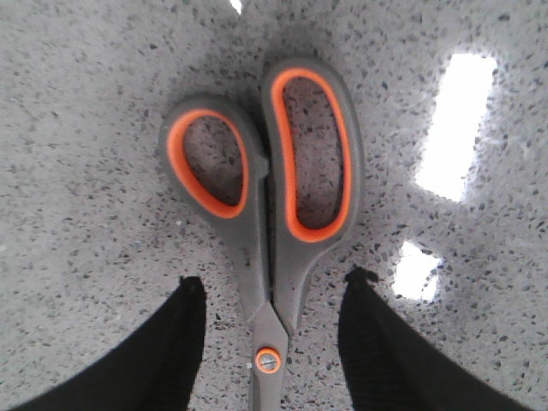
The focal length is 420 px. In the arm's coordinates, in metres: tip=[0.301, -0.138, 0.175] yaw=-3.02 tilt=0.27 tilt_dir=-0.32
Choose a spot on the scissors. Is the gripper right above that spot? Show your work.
Scissors: at (272, 294)
Going straight down, the gripper lands at: (298, 250)
Gap right in the image ≈ -0.010 m
Gap up in the image ≈ -0.021 m
Image right, in the arm's axes = (cos(yaw), sin(yaw)) = (cos(-3.02), sin(-3.02)) = (-0.993, -0.121)
Image up, in the arm's axes = (-sin(yaw), cos(yaw)) = (0.121, -0.993)
Move = gap right * image right + gap up * image up = -0.010 * (-0.993, -0.121) + (-0.021) * (0.121, -0.993) = (0.007, 0.022) m
Goal = tip + move = (0.301, -0.138) + (0.007, 0.022) = (0.308, -0.116) m
Distance to move = sqrt(0.007^2 + 0.022^2) = 0.023 m
Lined up (within 0.02 m)? 0.023 >= 0.02, so no
